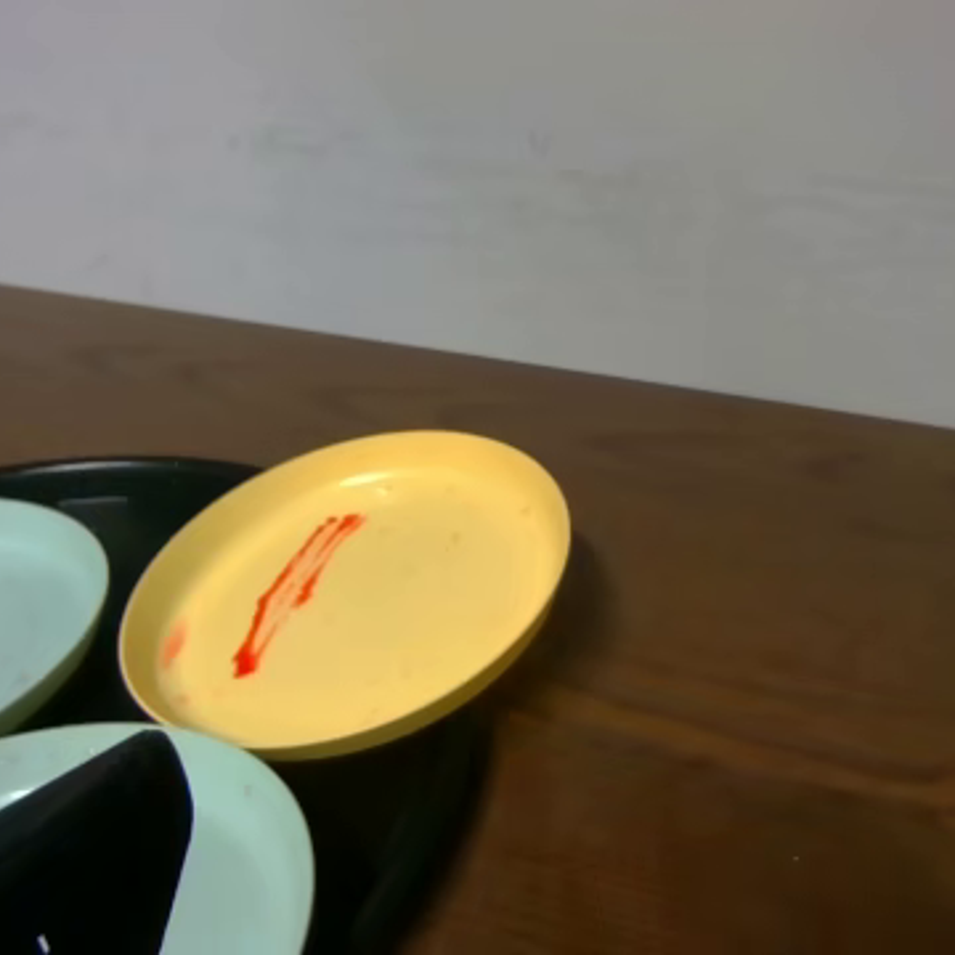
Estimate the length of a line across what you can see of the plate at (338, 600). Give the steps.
Real span ~ 18.2 cm
Opposite edges: (130, 690), (564, 504)
Span in the image = sqrt((564 - 130)**2 + (690 - 504)**2) = 472 px
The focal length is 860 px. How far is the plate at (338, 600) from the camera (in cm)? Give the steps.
Depth = focal length * real span / span in the image = 860 * 18.2 / 472 = 33.2 cm
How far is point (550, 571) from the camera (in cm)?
34.6
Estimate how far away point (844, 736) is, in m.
0.340
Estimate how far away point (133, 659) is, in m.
0.331
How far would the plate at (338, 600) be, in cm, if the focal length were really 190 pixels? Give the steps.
Depth = focal length * real span / span in the image = 190 * 18.2 / 472 = 7.3 cm
